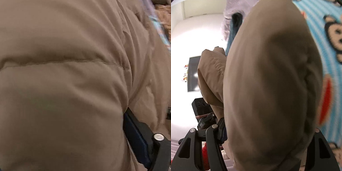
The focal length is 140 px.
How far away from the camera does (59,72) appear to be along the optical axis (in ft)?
0.19

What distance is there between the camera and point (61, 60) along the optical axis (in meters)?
0.06

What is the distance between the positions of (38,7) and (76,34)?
0.02 metres

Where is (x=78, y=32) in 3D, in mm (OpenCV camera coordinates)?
(-3, -24, 60)

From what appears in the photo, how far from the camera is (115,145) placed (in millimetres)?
73

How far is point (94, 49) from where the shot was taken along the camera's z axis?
0.209 feet

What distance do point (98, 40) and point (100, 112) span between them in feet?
0.11

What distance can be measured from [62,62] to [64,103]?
0.059 ft

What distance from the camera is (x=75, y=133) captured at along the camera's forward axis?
0.06 meters

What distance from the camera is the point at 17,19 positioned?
0.185 ft

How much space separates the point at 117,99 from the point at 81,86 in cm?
2.5

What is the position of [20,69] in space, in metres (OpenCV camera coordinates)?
(-0.029, -0.007, 0.057)

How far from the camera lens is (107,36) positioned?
0.225 feet

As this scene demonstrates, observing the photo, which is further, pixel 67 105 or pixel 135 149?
pixel 135 149

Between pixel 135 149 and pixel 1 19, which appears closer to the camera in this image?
pixel 1 19

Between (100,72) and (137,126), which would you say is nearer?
(100,72)

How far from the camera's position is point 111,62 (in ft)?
0.23

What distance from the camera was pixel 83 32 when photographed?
0.200 ft

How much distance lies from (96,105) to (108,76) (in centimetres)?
1.6

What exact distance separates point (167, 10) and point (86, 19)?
938 millimetres

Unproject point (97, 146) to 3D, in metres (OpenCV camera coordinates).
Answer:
(0.006, 0.030, 0.064)
